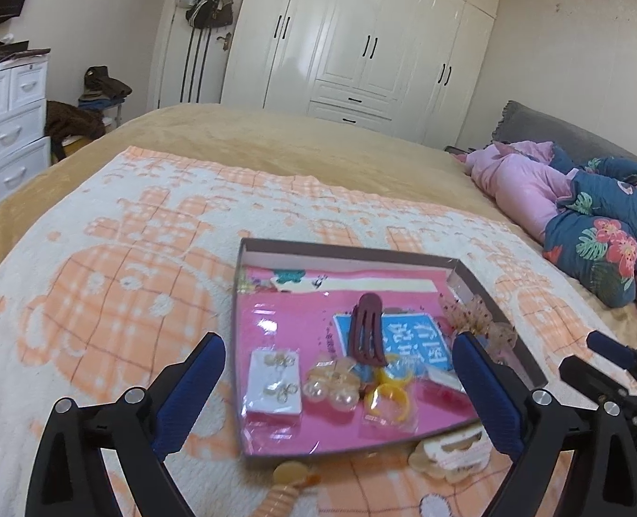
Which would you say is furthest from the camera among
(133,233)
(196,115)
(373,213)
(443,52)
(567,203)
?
(443,52)

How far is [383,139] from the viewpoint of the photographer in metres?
1.42

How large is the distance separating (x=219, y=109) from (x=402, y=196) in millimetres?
1058

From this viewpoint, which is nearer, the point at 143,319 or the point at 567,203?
the point at 143,319

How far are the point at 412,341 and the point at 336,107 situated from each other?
8.338ft

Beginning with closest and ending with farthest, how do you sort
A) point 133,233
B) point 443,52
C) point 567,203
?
1. point 133,233
2. point 567,203
3. point 443,52

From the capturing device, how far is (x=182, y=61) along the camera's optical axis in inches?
89.65

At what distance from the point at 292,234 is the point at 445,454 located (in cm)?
32.8

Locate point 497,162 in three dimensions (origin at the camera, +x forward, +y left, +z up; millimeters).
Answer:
(920, -684, 373)

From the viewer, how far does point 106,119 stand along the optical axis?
1336 mm

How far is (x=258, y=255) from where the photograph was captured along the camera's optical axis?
1.046ft

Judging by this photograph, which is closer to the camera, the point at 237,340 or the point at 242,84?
the point at 237,340

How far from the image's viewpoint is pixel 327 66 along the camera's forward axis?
2139 millimetres

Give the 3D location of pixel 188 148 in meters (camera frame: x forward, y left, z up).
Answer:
(0.630, 0.326, 0.271)

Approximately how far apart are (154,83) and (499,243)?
339.9 cm

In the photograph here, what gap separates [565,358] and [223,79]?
2.74 metres

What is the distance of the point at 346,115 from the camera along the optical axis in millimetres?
2418

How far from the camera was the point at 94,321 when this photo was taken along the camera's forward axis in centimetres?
20.5

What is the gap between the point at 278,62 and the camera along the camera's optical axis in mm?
2071

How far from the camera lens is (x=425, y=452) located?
16.0cm

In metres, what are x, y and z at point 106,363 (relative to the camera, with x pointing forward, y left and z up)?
(0.179, 0.176, -0.085)

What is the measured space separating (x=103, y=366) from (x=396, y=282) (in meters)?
0.34

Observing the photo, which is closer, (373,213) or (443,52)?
(373,213)
